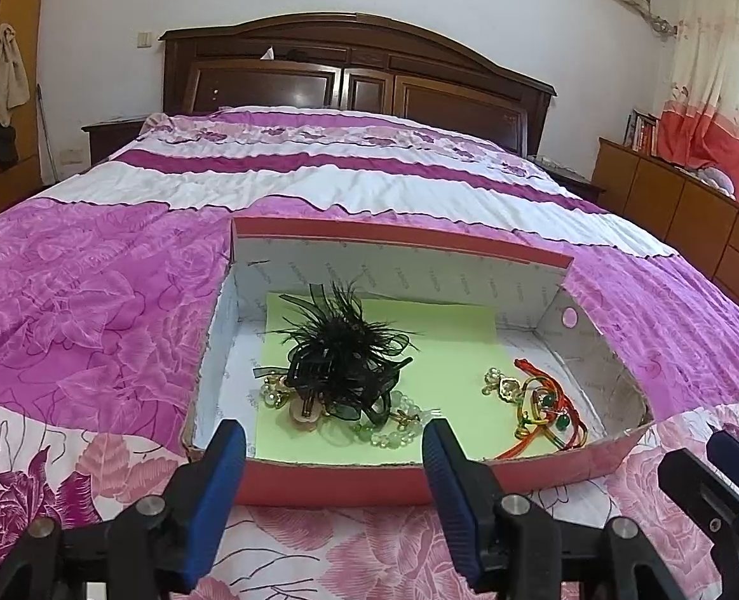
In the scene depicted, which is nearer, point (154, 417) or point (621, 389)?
point (154, 417)

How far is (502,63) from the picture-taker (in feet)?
5.77

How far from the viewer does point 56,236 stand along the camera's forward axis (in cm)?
37.2

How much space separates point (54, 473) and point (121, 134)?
1778mm

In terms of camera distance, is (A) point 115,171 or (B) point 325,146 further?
(B) point 325,146

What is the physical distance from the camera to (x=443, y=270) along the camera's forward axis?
0.970ft

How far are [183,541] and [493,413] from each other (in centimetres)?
22.5

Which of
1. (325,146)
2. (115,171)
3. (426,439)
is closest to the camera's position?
(426,439)

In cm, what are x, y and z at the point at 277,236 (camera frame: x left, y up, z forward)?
(6.2, 4.4, 25.9)

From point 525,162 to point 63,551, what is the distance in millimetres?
1749

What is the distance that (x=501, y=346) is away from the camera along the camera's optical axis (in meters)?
0.32

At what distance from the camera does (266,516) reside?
16.3 cm

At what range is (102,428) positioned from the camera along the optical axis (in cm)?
17.6

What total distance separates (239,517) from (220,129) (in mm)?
1290

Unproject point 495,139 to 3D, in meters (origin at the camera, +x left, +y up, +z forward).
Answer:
(-0.663, 0.834, 1.832)

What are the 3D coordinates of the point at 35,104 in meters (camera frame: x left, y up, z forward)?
(1.825, 1.192, 1.392)

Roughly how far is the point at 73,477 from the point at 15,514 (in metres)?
0.04

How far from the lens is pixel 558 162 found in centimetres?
204.7

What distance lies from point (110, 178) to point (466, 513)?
79.4 cm

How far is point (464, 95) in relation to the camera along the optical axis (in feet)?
5.75

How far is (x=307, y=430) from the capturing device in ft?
0.70

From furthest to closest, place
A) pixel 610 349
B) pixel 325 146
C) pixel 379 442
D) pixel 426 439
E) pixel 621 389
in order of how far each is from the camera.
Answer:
pixel 325 146
pixel 610 349
pixel 621 389
pixel 379 442
pixel 426 439

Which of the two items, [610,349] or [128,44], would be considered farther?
[128,44]
